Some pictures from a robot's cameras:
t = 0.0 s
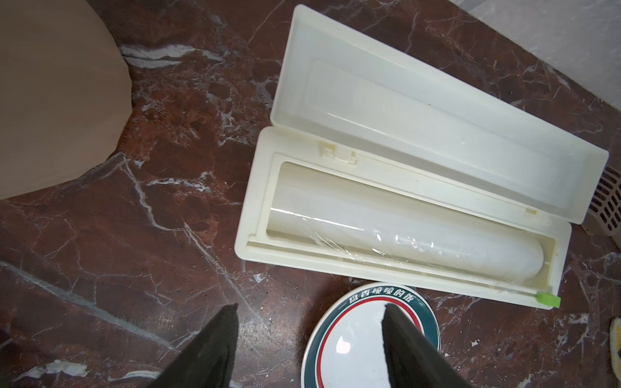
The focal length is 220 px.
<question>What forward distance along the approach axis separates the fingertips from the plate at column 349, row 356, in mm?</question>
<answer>89</answer>
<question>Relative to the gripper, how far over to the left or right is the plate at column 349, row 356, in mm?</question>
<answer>49 right</answer>
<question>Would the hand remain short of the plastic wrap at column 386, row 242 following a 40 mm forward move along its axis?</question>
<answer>Yes.</answer>
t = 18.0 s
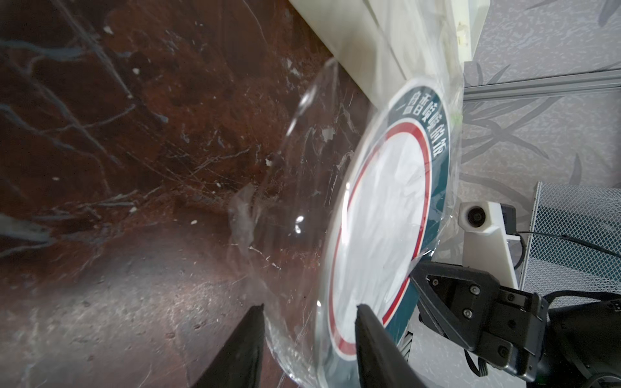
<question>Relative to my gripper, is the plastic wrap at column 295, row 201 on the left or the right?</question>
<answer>left</answer>
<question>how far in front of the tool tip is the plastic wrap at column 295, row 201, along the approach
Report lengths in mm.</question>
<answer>109</answer>
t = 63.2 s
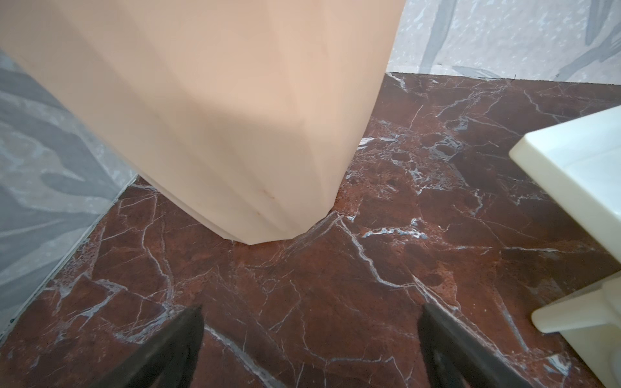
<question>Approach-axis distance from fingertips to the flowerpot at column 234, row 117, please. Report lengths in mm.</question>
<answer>15</answer>
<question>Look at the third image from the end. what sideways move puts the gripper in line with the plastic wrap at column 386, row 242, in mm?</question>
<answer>65 right</answer>
